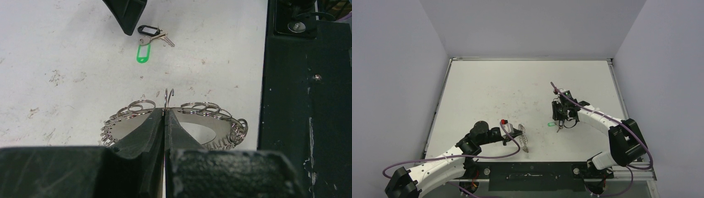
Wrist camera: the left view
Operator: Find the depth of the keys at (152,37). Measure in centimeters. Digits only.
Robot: 38.3
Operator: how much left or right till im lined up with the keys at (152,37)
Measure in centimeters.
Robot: left 3.4
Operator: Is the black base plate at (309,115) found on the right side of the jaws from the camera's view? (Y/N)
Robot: Y.
